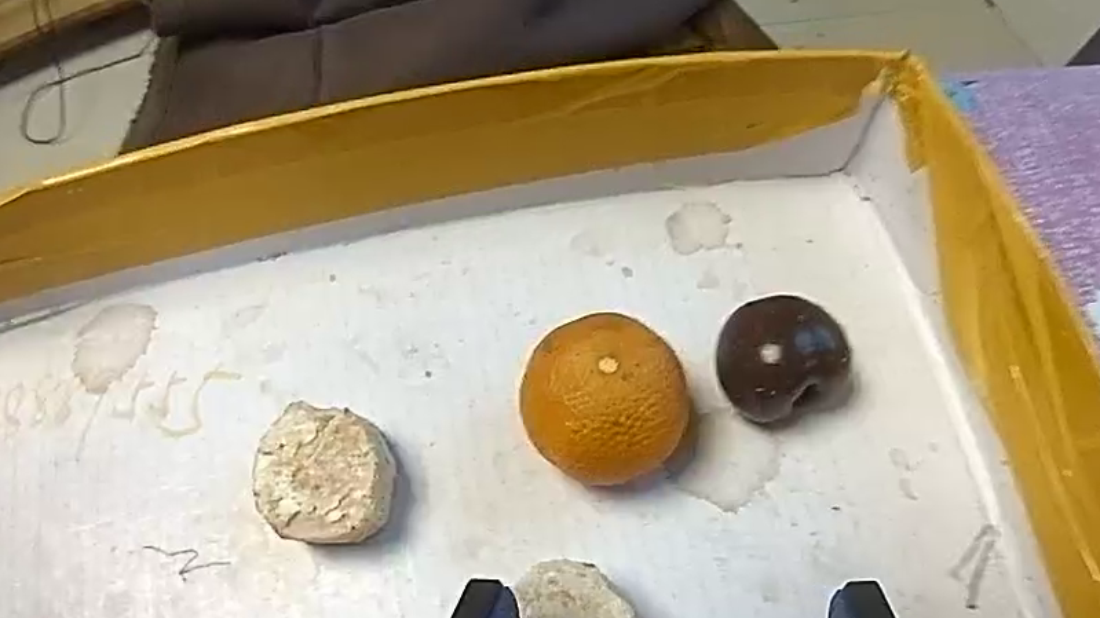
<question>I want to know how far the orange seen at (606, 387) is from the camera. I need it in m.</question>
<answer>0.15 m</answer>
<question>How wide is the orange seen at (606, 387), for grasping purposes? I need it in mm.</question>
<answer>31 mm</answer>
